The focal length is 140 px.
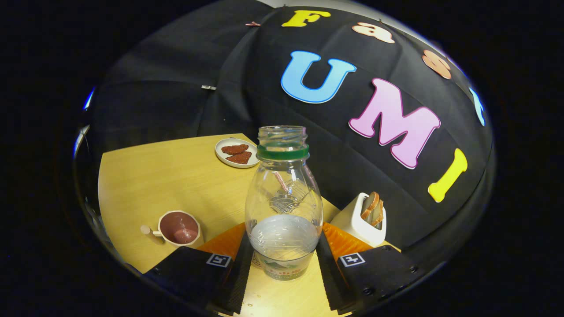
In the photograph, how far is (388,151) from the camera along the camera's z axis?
1.430 ft

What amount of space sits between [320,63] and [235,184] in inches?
26.10

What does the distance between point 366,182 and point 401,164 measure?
16.9 cm

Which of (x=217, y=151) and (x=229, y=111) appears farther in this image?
(x=229, y=111)

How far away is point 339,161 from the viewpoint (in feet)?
1.809

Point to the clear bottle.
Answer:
(283,207)

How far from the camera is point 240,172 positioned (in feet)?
1.739

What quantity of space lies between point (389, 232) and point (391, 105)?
2.137 ft

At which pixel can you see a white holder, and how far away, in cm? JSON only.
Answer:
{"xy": [359, 220], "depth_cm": 27.1}

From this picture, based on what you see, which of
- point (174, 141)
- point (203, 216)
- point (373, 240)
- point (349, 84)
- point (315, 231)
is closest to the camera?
point (315, 231)

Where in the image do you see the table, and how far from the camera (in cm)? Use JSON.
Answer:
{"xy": [176, 176], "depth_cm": 36.2}

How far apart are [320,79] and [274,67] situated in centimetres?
28.2

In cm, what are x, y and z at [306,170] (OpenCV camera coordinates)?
(1.4, 0.5, 9.8)

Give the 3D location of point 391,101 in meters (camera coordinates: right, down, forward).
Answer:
(0.392, -0.266, 0.375)

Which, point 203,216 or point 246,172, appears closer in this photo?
point 203,216

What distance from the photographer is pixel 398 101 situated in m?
0.361

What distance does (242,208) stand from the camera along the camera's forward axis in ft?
1.243

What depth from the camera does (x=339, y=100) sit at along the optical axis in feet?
1.580

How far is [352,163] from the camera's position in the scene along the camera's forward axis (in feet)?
1.716

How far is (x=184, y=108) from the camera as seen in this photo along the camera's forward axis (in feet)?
2.290

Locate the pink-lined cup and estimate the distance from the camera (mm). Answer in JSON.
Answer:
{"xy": [179, 227], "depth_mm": 210}

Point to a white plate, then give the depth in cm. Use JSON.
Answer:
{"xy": [235, 152], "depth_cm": 57.8}
